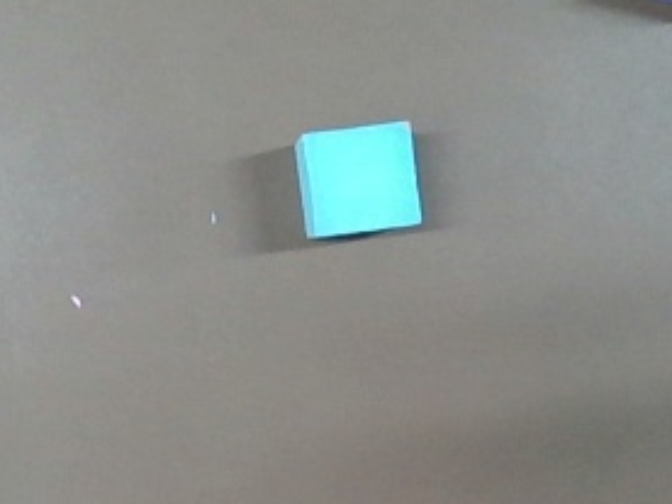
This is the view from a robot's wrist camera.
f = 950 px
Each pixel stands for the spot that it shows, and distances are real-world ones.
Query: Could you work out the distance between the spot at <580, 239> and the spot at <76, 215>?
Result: About 319 mm.
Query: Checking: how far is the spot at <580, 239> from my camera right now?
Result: About 622 mm.
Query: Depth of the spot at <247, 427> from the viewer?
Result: About 597 mm.
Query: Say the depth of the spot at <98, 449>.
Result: About 585 mm.
